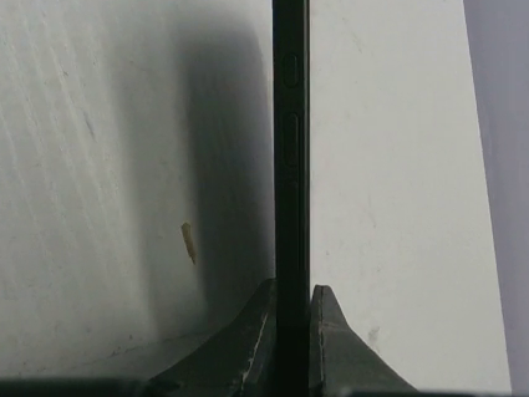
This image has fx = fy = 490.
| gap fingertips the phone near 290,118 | 63 millimetres |
